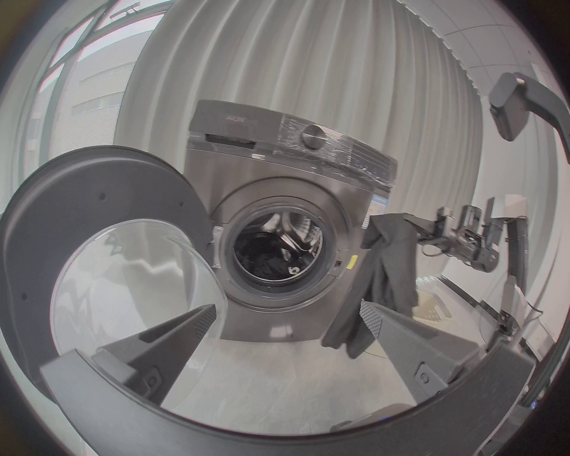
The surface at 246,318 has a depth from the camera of 51.0 centimetres.
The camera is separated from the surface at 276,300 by 50.4 centimetres.
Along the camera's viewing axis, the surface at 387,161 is 38.0 centimetres out.
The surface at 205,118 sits 27.5 centimetres from the camera.
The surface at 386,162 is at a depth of 38.0 centimetres.
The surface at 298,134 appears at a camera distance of 32.1 centimetres.
